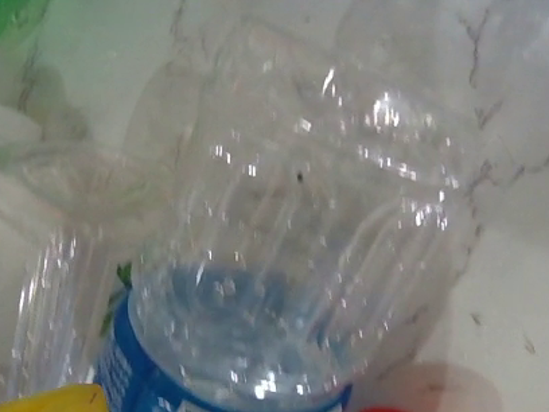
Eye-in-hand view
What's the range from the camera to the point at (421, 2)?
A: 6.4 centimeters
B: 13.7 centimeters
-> B
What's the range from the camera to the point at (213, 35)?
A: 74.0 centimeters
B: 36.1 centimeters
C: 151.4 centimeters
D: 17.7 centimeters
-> D
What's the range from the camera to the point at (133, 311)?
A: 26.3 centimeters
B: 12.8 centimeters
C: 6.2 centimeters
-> B
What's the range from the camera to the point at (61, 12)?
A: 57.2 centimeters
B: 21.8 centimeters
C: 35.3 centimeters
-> B
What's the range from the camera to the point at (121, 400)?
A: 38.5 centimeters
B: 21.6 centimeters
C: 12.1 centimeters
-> C
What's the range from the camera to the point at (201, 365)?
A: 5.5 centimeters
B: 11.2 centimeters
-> B
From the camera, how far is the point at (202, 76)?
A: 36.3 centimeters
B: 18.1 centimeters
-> B
